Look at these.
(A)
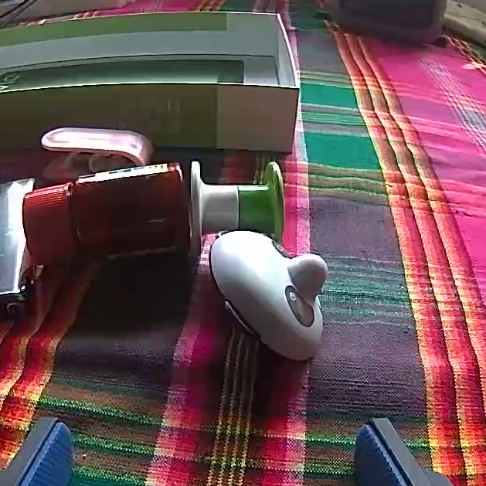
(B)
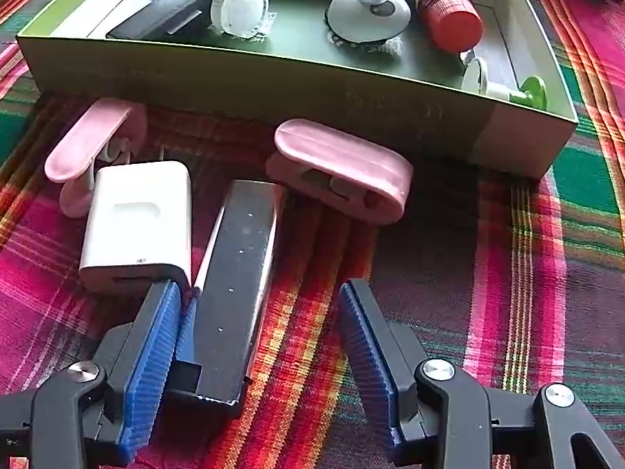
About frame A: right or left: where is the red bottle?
left
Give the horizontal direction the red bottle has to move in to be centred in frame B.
left
